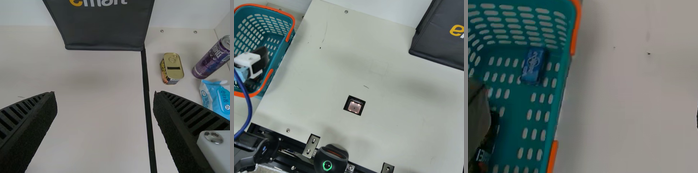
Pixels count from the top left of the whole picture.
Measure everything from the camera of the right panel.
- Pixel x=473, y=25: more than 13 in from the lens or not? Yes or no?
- yes
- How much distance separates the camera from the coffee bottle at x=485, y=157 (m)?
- Looks like 0.545 m.
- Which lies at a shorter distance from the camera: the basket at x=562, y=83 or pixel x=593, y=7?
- the basket at x=562, y=83
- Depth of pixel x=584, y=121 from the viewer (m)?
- Pixel x=584, y=121 sits about 0.446 m away.
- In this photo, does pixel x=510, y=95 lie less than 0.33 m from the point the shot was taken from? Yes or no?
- no
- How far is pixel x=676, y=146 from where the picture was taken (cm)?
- Maybe 42.1 cm.
